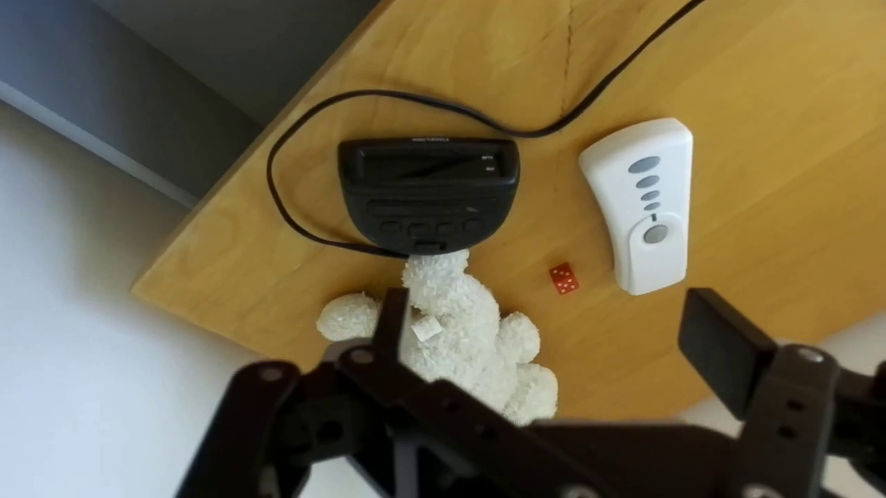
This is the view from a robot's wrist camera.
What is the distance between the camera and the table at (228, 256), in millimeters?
332

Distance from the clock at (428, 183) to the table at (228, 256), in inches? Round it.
6

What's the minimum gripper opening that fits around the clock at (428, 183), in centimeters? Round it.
9

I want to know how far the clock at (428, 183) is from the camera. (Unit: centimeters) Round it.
26

